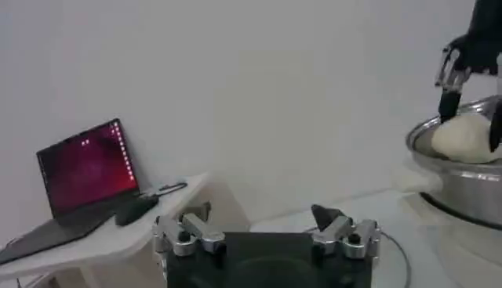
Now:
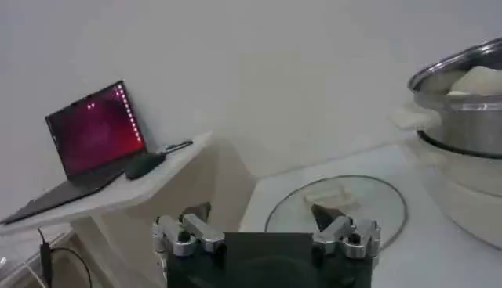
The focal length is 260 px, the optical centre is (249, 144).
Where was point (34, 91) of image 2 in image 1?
[28, 126]
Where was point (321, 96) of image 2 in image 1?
[317, 140]
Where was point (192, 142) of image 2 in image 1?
[186, 184]
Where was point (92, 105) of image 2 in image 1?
[86, 141]
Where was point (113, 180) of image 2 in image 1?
[102, 223]
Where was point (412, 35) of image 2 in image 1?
[403, 85]
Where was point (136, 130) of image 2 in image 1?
[129, 168]
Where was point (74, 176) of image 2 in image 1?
[60, 215]
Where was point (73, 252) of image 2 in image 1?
out of view
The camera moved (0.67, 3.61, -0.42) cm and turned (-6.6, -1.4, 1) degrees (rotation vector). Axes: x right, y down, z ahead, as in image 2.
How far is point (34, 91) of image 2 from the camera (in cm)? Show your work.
Match in image 1: (28, 126)
Lens distortion: small
With the camera's turn undone = (28, 126) rotated by (6.6, 1.4, -1) degrees = (35, 100)
Parallax in y = 100 − 91 = 9 px, too small to triangulate
Depth ≈ 92.6 cm
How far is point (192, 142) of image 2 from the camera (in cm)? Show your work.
Match in image 1: (186, 184)
Lens distortion: small
With the camera's turn undone = (186, 184) rotated by (6.6, 1.4, -1) degrees = (194, 155)
Parallax in y = 155 − 142 = 13 px
Pixels from centre = 155 − 144 = 11 px
Depth = (focal length × move down − pixels from centre × move ahead) ÷ parallax = (260 × 3.61 − 11 × (-0.42)) ÷ 13 = (938.6 − (-4.62)) ÷ 13 = 943.22 ÷ 13 = 72.6 cm
